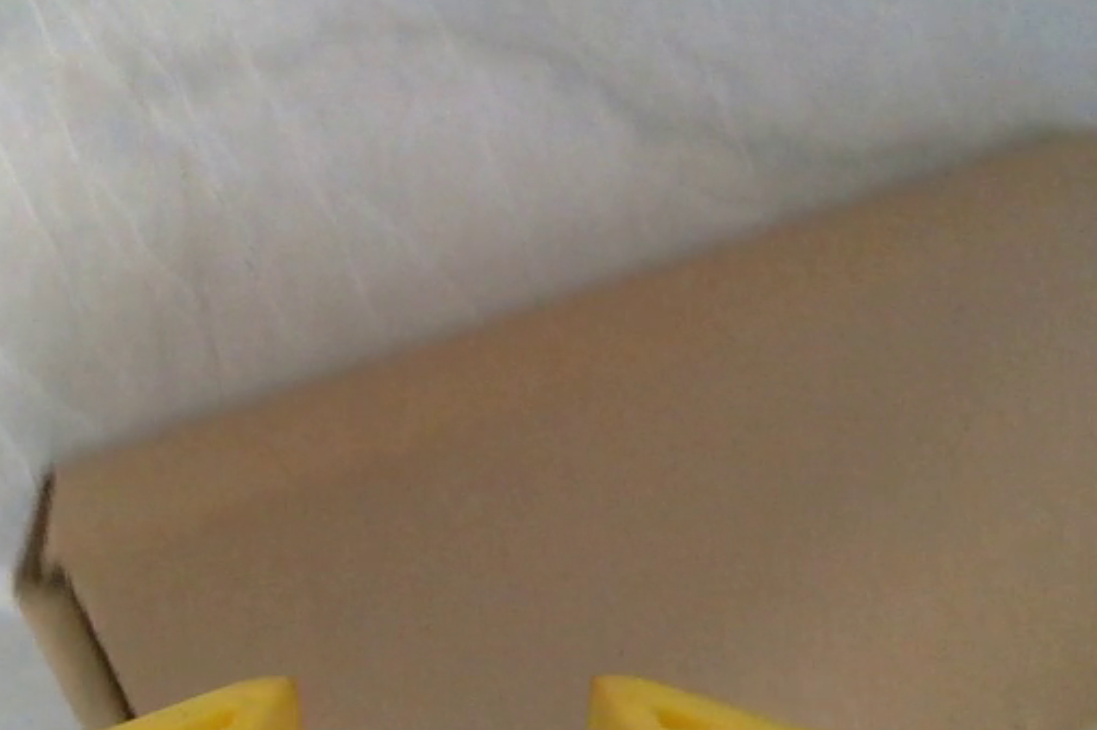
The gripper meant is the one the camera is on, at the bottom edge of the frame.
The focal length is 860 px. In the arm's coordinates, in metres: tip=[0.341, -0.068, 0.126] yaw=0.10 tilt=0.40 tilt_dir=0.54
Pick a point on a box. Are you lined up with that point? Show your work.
Box: pixel (809, 474)
Going straight down, the gripper lands at: (322, 525)
Gap right in the picture: about 0.101 m
Gap up in the picture: about -0.004 m
Picture right, in the arm's axes = (cos(yaw), sin(yaw)) = (cos(0.10), sin(0.10)) = (0.995, 0.100)
Picture up, in the arm's axes = (-sin(yaw), cos(yaw)) = (-0.100, 0.995)
Move = gap right * picture right + gap up * picture up = 0.101 * (0.995, 0.100) + (-0.004) * (-0.100, 0.995) = (0.101, 0.006) m
Target = tip + move = (0.341, -0.068) + (0.101, 0.006) = (0.442, -0.062) m
Length of the move = sqrt(0.101^2 + 0.006^2) = 0.101 m
Lined up (within 0.02 m)? 0.101 >= 0.02, so no
